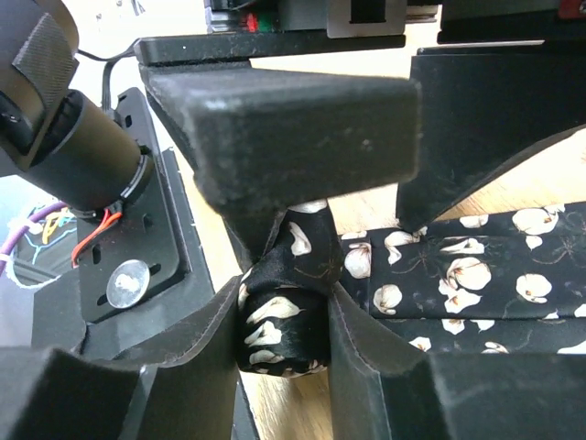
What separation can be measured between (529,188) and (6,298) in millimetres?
308

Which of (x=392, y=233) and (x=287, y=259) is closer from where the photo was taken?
(x=287, y=259)

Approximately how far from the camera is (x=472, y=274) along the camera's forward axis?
0.483 ft

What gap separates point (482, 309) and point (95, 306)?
0.653ft

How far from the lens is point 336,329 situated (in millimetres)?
98

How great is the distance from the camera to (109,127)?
0.221 meters

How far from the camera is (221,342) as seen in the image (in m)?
0.098

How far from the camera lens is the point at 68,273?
0.730 ft

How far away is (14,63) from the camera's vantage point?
0.152 meters

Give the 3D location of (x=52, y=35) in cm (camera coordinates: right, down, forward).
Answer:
(-11.8, -9.1, 17.3)

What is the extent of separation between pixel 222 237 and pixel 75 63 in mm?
127

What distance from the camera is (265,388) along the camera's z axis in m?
0.159

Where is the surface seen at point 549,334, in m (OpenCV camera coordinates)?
(0.095, 0.042, 0.132)

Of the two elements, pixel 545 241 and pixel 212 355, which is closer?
pixel 212 355

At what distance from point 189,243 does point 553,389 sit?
18.6 cm

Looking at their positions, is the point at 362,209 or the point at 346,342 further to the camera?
the point at 362,209

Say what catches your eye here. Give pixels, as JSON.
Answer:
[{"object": "tie", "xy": [439, 275]}]

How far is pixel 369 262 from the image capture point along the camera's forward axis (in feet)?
0.529
